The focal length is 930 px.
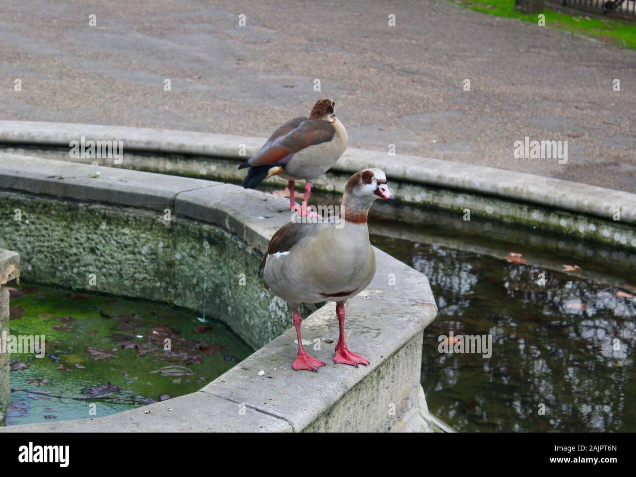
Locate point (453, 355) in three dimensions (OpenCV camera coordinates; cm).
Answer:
(83, 72, 569)

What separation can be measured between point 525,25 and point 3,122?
1146 centimetres

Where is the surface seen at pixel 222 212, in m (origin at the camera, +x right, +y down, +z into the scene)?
(-0.60, -0.16, 5.77)

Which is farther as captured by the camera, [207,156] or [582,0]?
[582,0]

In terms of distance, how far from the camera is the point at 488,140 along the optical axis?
1017 centimetres

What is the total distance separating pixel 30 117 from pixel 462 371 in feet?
22.4

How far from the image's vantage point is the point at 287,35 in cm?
1596

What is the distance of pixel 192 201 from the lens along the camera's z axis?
19.2 ft

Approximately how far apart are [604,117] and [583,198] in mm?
4634

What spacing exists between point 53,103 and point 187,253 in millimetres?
5932

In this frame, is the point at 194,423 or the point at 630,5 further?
the point at 630,5

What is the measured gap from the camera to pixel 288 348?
419cm

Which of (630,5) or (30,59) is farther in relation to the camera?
(630,5)

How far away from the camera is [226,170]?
8.83 m

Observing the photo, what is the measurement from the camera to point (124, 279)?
6.16 meters

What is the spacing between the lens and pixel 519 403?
518cm

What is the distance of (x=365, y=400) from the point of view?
409 cm

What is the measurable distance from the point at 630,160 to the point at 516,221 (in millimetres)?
2615

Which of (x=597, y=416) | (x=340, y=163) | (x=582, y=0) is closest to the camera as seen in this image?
(x=597, y=416)

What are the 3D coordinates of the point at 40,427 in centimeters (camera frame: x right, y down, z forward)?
(-98, 67, 328)

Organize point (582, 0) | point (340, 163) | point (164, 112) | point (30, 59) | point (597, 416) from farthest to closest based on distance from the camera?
1. point (582, 0)
2. point (30, 59)
3. point (164, 112)
4. point (340, 163)
5. point (597, 416)

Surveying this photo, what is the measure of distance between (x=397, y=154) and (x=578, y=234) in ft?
6.75

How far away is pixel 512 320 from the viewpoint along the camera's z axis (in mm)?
6137
